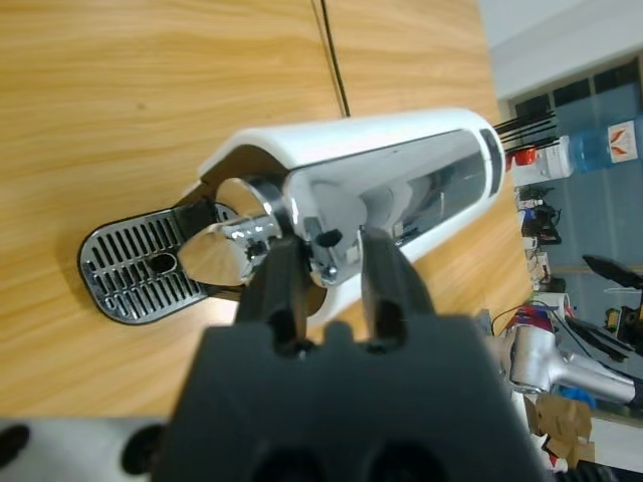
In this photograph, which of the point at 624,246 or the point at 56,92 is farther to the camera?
the point at 624,246

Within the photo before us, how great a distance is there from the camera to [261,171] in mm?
134

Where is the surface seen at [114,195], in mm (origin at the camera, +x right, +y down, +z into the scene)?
(-181, -55, 251)

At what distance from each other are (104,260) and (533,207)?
263.3 cm

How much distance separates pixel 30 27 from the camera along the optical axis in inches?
8.48

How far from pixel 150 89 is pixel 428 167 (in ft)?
0.869

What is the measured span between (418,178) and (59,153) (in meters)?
0.270

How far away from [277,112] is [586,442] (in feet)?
9.698

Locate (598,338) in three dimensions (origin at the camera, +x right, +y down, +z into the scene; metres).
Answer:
(0.314, 0.092, 0.342)

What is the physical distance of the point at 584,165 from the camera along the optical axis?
183.3 centimetres

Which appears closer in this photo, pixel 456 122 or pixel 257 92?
pixel 456 122

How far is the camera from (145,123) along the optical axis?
268mm

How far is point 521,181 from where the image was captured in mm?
2108

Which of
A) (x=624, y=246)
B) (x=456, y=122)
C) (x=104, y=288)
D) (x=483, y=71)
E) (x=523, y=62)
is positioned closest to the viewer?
(x=456, y=122)

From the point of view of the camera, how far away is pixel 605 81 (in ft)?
5.901

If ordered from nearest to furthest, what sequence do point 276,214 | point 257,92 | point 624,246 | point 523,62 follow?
point 276,214 < point 257,92 < point 523,62 < point 624,246

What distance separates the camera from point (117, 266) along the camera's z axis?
23.0 centimetres

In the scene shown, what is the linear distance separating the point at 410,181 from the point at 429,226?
0.105ft

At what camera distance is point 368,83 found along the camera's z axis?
46.5 cm

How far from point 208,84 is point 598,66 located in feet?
8.103

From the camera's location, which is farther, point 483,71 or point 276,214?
point 483,71

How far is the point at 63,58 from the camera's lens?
0.231 metres

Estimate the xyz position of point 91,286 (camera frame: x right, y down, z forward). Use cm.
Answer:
(-17.5, 1.9, 21.9)
